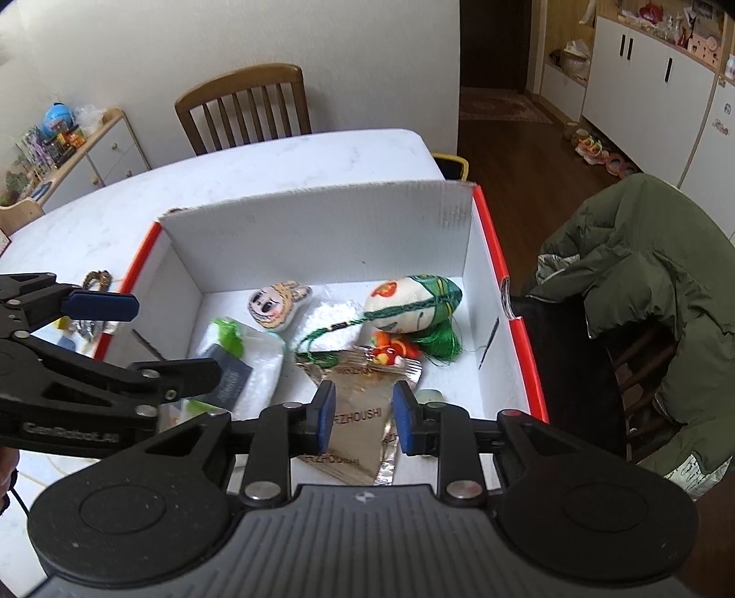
### Let me know the depth of the open cardboard box @ (317, 239). Report lengths in cm.
29.0

### the camera and the surface at (336, 189) more than 20 centimetres apart? True or false?
true

### For this image, determine the depth of the surface at (275, 224). Report lengths in cm.
27.6

### Relative to the surface at (394, 20), how far back does the surface at (491, 169) sit, in cm?
85.8

